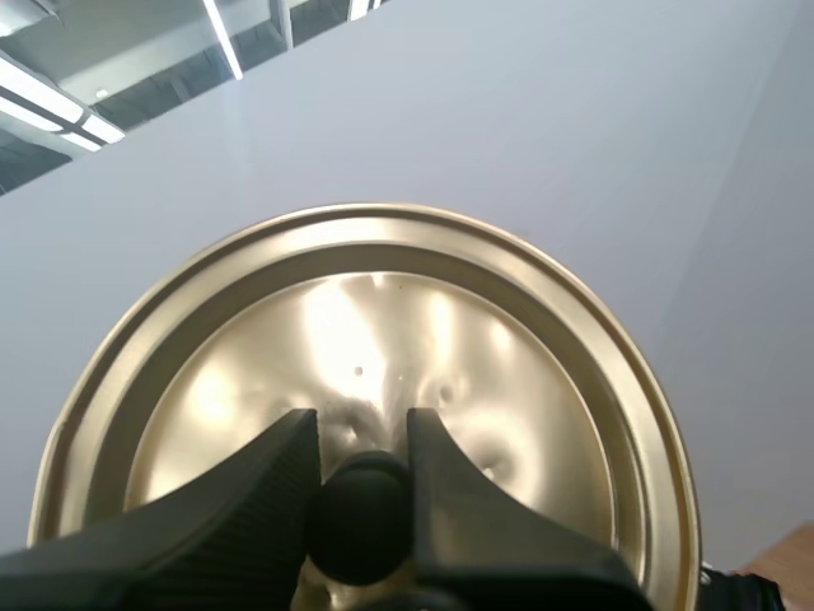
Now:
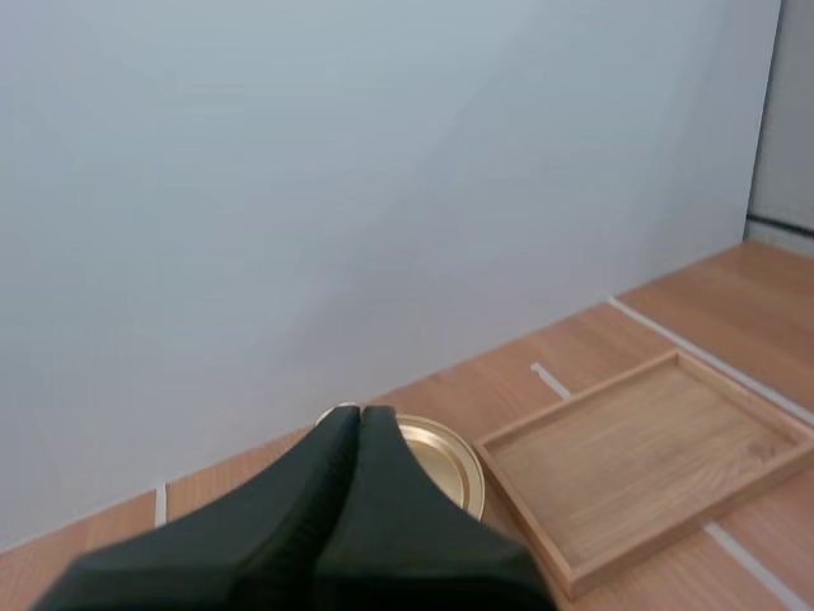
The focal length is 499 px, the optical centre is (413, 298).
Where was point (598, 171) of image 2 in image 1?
[776, 380]
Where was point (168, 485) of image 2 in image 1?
out of view
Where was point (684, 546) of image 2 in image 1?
out of view
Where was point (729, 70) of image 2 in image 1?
out of view
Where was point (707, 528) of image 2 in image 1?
out of view
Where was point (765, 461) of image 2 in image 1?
out of view
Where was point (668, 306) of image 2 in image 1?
out of view
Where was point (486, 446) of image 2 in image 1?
out of view
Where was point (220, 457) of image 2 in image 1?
out of view
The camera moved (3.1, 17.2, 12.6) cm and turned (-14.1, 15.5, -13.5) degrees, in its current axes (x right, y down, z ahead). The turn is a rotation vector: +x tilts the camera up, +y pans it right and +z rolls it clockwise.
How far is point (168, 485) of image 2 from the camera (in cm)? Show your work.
Same point in image 1: out of view, so can't triangulate
Estimated depth ≈ 55.1 cm
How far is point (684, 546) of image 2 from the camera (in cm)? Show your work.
Same point in image 1: out of view, so can't triangulate
Estimated depth ≈ 38.9 cm
